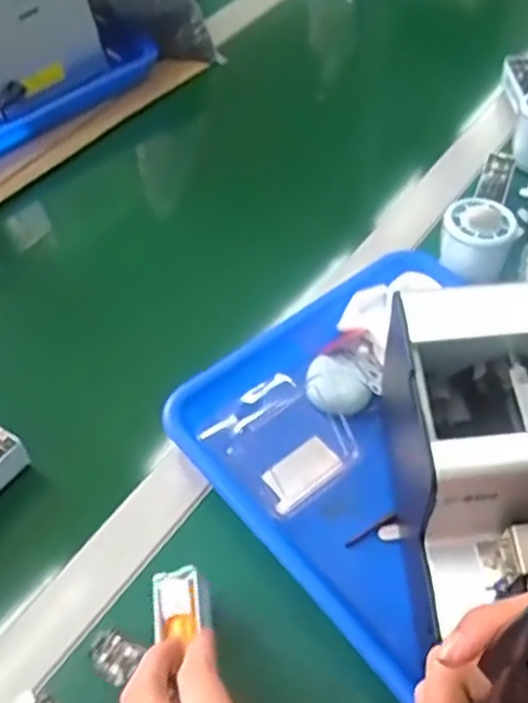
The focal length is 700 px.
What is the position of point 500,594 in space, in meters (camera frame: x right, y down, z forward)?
(0.122, 0.126, 0.339)

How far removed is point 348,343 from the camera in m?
0.521

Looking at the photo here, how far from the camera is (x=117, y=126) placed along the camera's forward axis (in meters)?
0.790

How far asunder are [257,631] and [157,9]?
2.037 ft

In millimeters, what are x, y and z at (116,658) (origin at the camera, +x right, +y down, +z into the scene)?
(-81, 176, 403)

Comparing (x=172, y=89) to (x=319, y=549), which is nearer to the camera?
(x=319, y=549)

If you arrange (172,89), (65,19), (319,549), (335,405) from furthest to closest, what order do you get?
(172,89) > (65,19) > (335,405) > (319,549)

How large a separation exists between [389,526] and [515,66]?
0.513 m

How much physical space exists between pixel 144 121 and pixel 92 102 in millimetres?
91

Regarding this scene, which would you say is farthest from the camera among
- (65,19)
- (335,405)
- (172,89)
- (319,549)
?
(172,89)

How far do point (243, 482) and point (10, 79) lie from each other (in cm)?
46.1

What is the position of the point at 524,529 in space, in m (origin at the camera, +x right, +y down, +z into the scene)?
(0.134, 0.092, 0.338)

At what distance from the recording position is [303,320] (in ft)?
1.745

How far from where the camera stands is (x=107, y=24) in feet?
2.451

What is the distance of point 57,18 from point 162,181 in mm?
237

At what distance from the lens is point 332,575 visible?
431 mm

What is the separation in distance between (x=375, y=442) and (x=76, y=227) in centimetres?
52.2

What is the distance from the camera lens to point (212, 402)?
1.646ft

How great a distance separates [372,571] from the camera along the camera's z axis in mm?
437

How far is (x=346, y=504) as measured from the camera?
46.0 centimetres

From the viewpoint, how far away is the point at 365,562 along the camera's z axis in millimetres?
440

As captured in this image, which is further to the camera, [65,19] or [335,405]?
[65,19]
